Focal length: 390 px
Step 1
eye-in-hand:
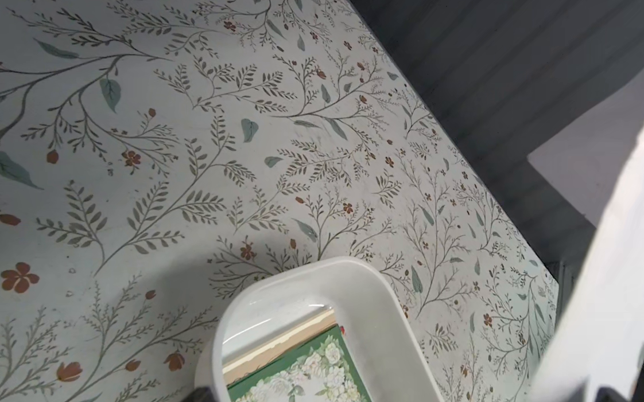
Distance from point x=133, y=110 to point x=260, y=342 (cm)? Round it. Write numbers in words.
Twenty-one centimetres
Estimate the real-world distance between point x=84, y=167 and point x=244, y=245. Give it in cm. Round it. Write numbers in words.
Twelve centimetres
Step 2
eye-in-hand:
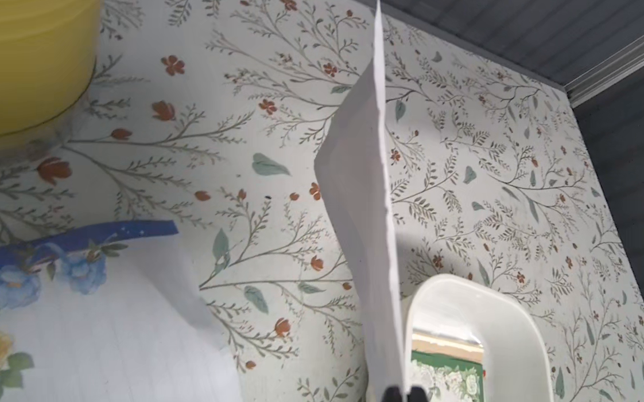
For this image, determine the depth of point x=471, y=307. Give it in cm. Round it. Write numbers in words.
Thirty-three centimetres
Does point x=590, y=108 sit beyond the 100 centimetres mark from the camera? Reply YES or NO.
NO
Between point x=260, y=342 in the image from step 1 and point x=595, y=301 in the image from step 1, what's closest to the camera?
Point x=595, y=301 in the image from step 1
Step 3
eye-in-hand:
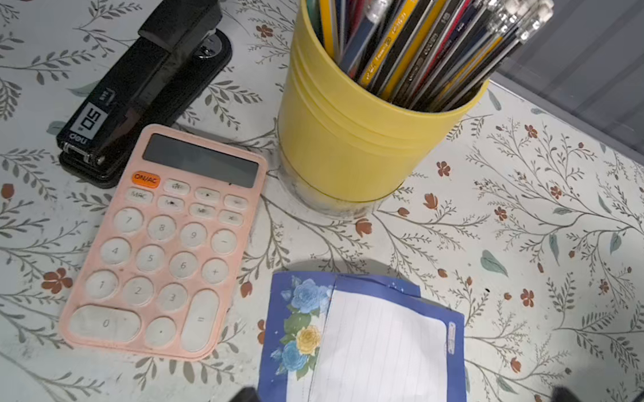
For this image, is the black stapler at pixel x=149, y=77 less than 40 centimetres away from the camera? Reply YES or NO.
YES
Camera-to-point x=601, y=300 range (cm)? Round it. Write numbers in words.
Thirty-five centimetres
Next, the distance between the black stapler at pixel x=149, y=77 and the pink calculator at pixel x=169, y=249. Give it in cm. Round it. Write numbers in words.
Eleven centimetres
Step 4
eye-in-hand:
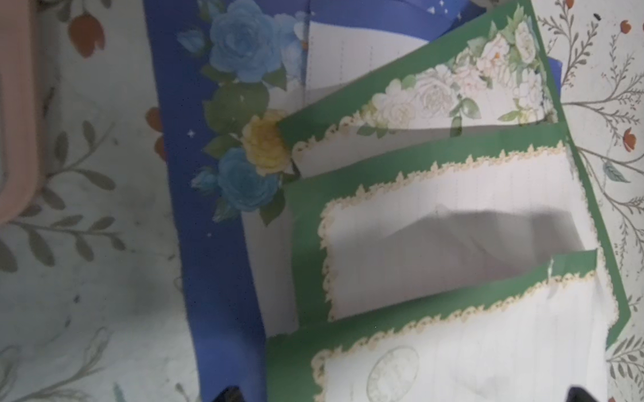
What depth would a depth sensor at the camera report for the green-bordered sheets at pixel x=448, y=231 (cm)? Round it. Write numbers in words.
Thirteen centimetres
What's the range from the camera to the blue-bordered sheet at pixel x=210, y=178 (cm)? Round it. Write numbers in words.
Twelve centimetres
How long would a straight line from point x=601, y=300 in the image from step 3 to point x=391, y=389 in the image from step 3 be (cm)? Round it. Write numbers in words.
Twenty-five centimetres
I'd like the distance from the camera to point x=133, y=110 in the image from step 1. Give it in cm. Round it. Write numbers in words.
Thirty-six centimetres
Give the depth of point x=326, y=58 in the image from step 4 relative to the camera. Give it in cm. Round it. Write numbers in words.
Twelve centimetres
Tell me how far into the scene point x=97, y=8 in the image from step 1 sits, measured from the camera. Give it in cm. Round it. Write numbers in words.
Thirty-nine centimetres
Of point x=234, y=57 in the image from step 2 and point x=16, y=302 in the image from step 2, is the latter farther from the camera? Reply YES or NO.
NO
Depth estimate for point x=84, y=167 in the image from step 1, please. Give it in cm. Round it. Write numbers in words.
Thirty-two centimetres
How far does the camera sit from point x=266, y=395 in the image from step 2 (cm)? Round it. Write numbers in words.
Twenty-seven centimetres
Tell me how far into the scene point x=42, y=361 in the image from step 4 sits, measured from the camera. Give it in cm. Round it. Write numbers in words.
Twelve centimetres
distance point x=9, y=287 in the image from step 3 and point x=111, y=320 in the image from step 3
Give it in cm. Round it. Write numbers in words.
Six centimetres
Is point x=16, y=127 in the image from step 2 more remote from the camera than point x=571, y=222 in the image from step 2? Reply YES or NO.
NO
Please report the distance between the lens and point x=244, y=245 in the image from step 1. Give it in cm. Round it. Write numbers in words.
Thirty-six centimetres
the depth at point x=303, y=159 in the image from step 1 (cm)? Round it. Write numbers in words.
Forty-five centimetres
